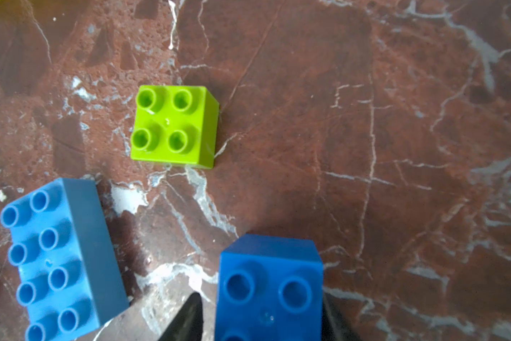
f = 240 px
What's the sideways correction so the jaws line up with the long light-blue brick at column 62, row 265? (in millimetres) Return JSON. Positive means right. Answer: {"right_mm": -84}
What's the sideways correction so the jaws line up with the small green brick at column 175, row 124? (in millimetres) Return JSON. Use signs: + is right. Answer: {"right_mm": -36}
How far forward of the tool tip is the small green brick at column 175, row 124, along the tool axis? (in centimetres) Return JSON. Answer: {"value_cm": 3.8}
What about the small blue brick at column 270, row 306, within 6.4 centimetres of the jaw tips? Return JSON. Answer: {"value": true}
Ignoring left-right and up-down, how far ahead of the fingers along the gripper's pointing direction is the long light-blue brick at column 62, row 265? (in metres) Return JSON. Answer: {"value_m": 0.012}
